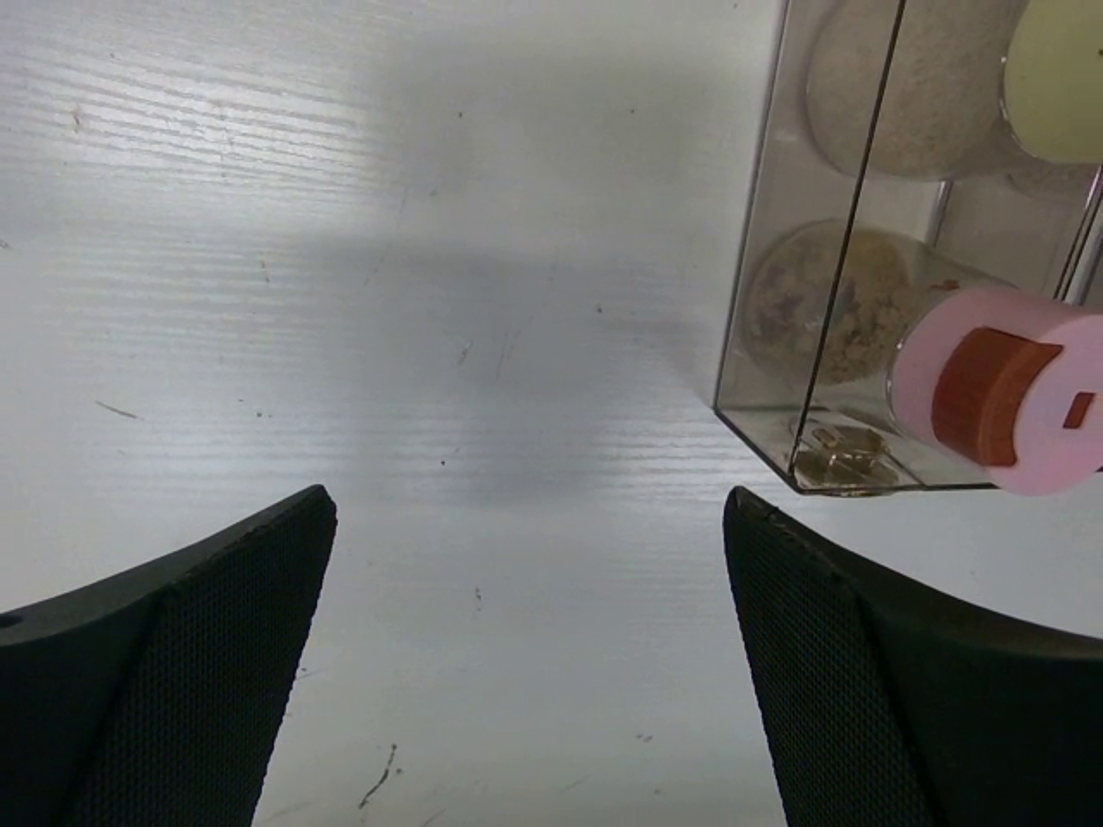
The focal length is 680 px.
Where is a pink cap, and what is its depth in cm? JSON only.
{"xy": [997, 374], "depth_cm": 15.2}
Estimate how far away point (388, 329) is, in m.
0.23
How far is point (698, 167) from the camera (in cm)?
22.8
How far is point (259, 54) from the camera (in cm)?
19.2
